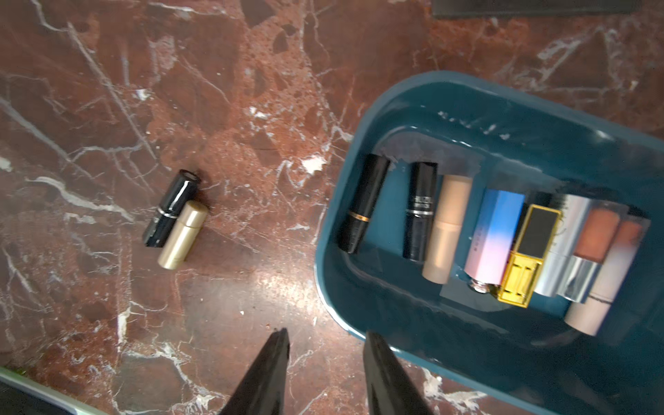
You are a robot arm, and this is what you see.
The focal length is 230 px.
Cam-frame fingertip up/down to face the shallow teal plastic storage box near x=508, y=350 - Down
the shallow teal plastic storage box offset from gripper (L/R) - Right by 0.15 m
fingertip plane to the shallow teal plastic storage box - 0.06 m
